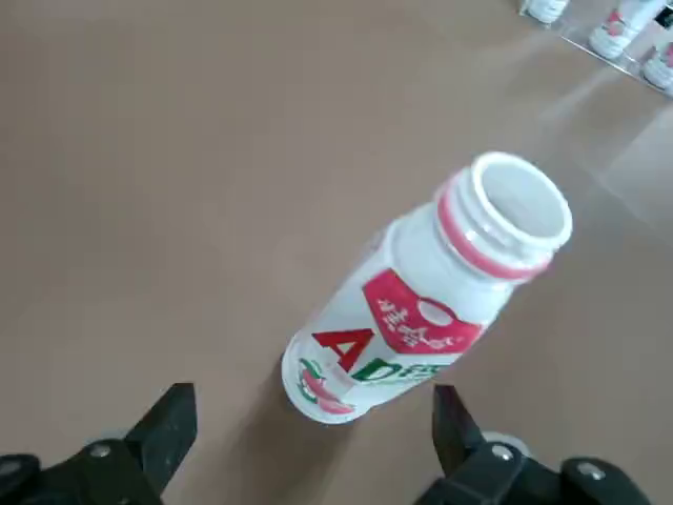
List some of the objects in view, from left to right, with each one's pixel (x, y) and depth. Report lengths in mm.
white plastic bottle: [429, 285]; 144 mm
white plastic bottle: [628, 19]; 721 mm

